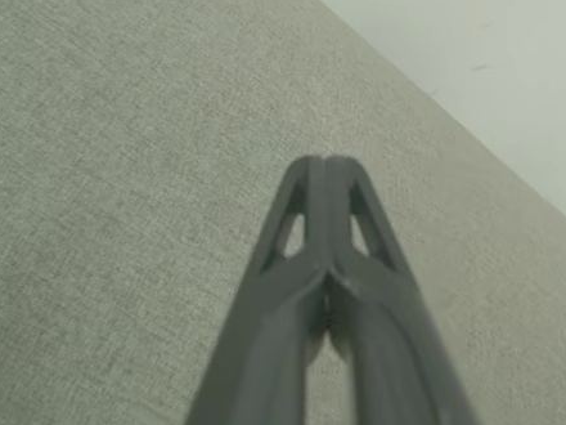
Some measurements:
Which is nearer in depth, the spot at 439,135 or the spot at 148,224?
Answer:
the spot at 148,224
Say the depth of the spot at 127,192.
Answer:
217 millimeters
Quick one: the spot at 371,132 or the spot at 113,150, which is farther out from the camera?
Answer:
the spot at 371,132
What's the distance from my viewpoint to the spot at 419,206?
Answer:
337 millimeters
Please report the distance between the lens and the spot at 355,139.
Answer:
332 millimeters
